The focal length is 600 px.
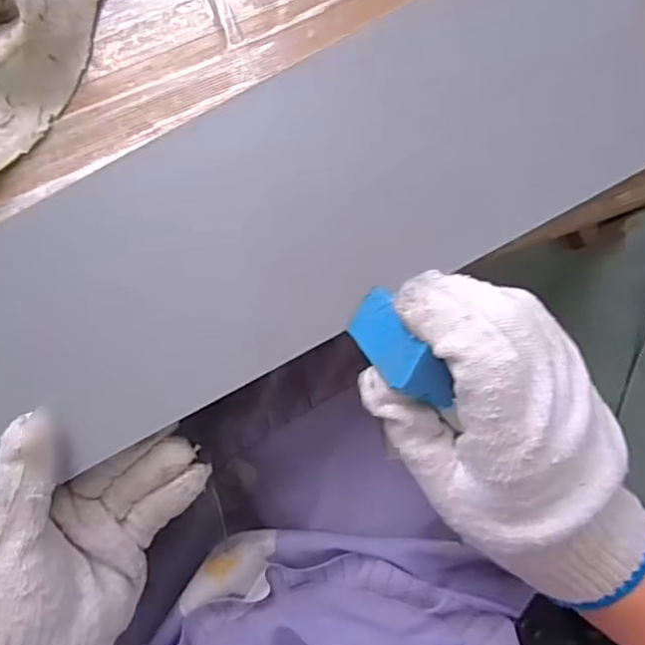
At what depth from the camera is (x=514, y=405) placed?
21.6cm

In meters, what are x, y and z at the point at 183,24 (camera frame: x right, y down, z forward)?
(-0.075, -0.161, 0.302)

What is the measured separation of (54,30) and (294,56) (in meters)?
0.123

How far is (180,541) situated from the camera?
42.7cm

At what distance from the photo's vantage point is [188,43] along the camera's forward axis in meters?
0.303

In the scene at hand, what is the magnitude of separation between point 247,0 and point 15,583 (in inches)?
11.78

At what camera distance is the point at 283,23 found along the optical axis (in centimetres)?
30.2

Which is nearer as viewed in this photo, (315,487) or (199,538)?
(315,487)

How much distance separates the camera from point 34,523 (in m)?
0.261

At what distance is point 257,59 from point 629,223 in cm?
95.0

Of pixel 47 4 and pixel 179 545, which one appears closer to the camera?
pixel 47 4

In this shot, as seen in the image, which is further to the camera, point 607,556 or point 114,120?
point 114,120

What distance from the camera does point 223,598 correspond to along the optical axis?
1.180ft

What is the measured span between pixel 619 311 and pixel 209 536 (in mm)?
915

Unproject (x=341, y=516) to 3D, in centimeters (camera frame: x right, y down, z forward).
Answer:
(0.9, 11.2, 36.4)

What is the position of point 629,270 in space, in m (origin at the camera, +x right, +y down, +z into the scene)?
(0.532, -0.097, 1.086)

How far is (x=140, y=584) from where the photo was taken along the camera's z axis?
31.3cm

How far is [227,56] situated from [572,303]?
928 mm

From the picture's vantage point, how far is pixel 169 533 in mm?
425

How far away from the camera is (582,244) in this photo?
1.062 meters

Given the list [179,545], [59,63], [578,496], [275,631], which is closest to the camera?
[578,496]

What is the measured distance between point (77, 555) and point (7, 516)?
0.148 ft

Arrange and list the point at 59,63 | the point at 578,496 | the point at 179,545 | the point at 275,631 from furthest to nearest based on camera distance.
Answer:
the point at 179,545, the point at 275,631, the point at 59,63, the point at 578,496
